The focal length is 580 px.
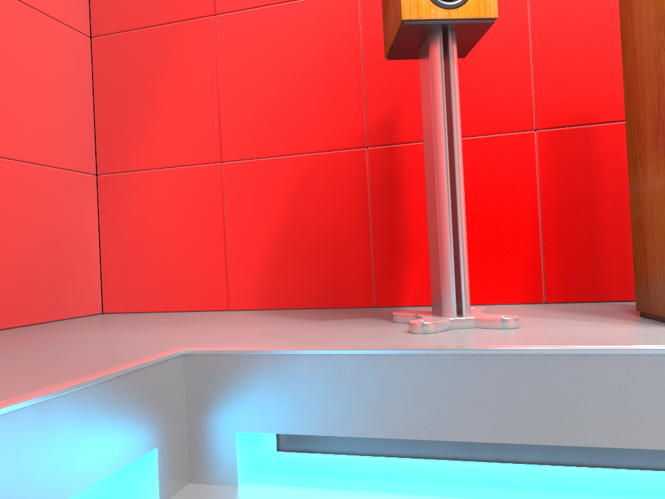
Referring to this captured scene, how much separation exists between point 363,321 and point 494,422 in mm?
546

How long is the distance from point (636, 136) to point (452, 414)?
737 millimetres

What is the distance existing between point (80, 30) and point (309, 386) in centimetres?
167

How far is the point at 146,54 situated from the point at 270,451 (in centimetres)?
147

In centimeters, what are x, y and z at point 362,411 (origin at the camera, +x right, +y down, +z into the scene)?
(5, 28, 99)

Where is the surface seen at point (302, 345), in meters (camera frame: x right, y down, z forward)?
(-0.06, 0.18, 1.08)

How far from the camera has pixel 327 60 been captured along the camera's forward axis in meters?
1.84

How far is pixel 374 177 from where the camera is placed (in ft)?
5.88

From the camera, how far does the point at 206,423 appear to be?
108cm

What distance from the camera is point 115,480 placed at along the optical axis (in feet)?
3.33

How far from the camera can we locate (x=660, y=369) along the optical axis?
0.87m

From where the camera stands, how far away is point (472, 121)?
1.71 meters

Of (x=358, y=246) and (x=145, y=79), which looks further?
(x=145, y=79)

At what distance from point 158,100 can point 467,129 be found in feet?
3.48

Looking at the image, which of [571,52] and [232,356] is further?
[571,52]

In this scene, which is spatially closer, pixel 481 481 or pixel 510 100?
pixel 481 481

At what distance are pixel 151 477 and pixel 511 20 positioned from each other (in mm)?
1514

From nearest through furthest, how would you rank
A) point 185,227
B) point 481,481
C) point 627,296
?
1. point 481,481
2. point 627,296
3. point 185,227

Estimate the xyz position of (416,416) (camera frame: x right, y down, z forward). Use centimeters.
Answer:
(14, 28, 97)

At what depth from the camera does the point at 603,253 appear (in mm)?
1610

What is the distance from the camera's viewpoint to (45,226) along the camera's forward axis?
1835 mm

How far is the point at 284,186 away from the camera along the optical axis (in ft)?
6.16

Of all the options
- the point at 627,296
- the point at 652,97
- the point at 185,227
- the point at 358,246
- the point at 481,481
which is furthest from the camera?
the point at 185,227
